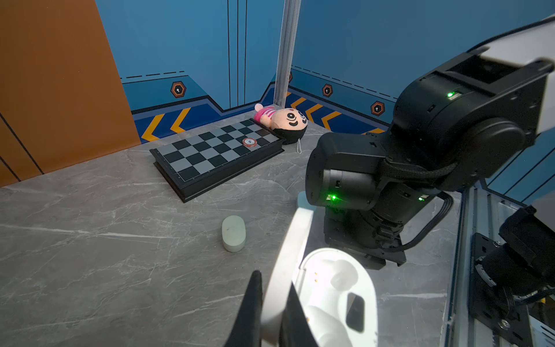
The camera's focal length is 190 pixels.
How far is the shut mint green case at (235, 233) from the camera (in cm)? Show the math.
Physical size ≈ 4.1 cm
Edges: (221, 233), (246, 233)
Size in pixels = 246 - 221 = 25 px
Depth = focal length * physical size / size in pixels = 190 * 4.1 / 25 = 31.2 cm
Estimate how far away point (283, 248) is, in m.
0.084
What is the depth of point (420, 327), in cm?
28.2
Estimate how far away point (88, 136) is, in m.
0.466
